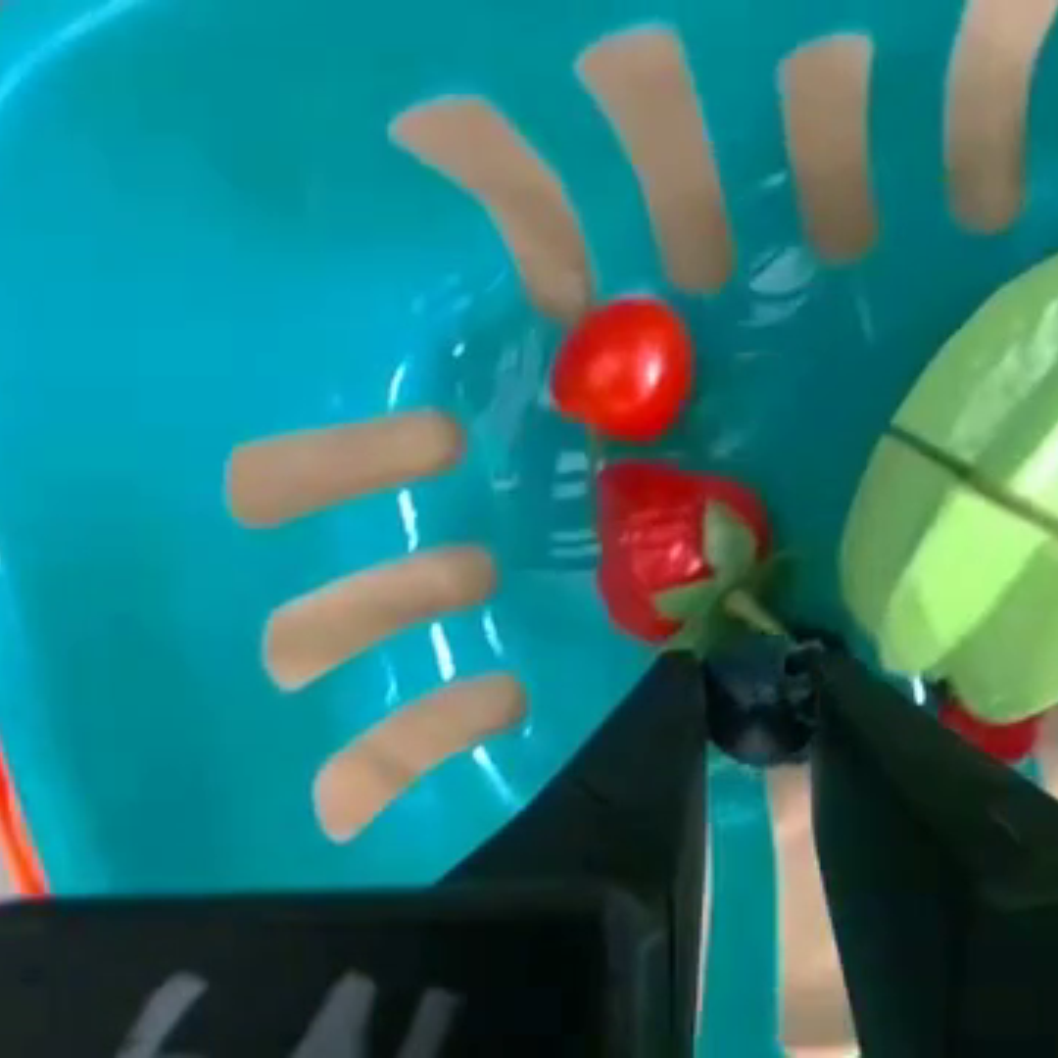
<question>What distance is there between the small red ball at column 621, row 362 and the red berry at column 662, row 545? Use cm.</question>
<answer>Just about 3.1 centimeters.</answer>
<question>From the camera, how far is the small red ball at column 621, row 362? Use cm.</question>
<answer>Maybe 15.8 centimeters.</answer>
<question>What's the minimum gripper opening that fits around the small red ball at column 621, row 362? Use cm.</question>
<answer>Close to 2.3 centimeters.</answer>
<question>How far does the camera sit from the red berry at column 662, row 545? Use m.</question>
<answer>The camera is 0.162 meters from the red berry at column 662, row 545.</answer>
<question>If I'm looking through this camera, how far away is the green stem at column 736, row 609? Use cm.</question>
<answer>About 16.4 centimeters from the camera.</answer>
